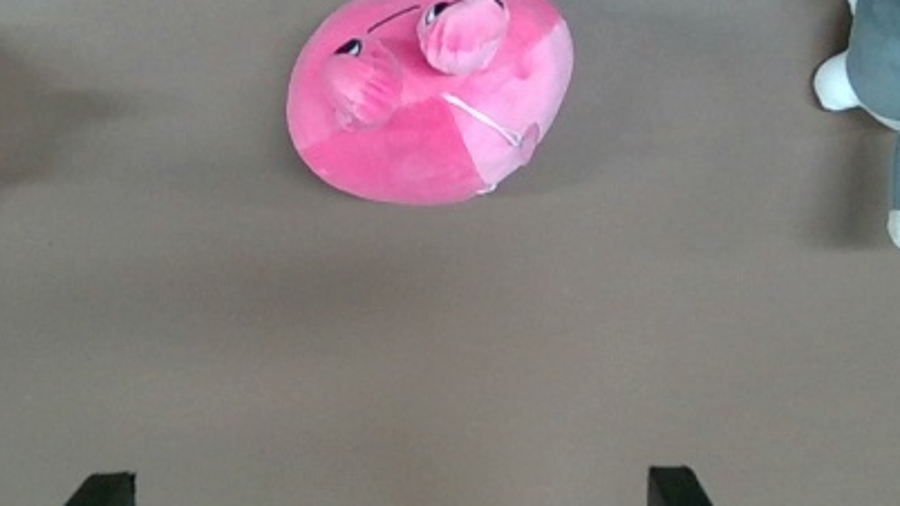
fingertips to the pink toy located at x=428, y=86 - 34.6 cm.
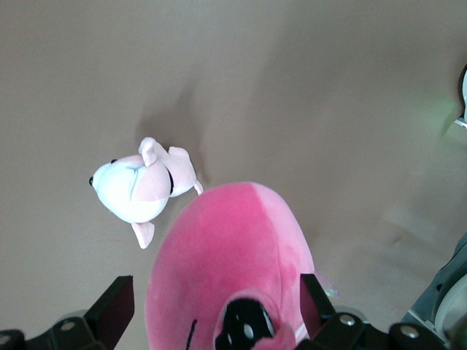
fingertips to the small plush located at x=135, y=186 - 26.8 cm.
